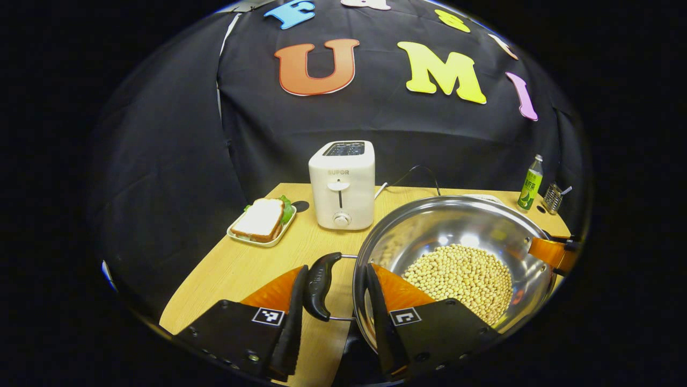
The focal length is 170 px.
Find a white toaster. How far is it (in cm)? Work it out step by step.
Pixel: (342, 163)
Edge pixels: (311, 185), (374, 185)
Size in the image = 374 - 311 = 63 px
True size ≈ 10.8 cm
Distance from the camera = focal length × true size / size in the image = 170 × 10.8 / 63 = 29.1 cm
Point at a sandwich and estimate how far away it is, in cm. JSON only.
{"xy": [258, 226], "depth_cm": 30.4}
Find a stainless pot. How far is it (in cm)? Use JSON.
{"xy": [440, 221], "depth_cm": 21.3}
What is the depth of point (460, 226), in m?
0.21
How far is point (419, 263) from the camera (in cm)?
19.3
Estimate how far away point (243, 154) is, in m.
0.58
